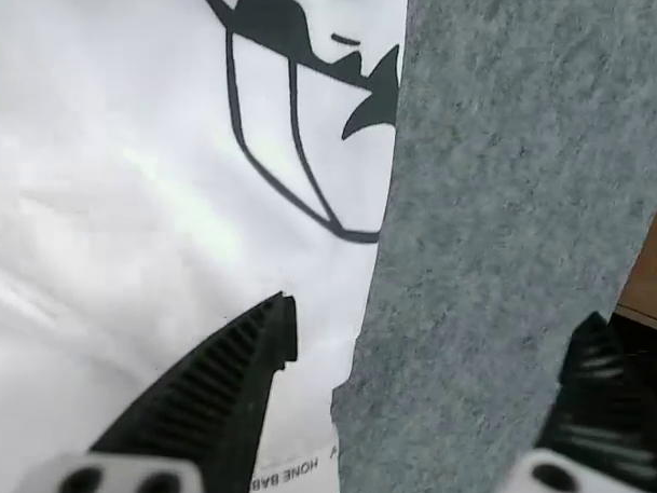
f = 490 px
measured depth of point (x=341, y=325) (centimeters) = 21
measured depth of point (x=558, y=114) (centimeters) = 24
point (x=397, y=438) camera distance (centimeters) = 26
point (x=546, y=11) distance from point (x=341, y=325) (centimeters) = 16
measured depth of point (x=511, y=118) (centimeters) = 22
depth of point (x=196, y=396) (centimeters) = 9
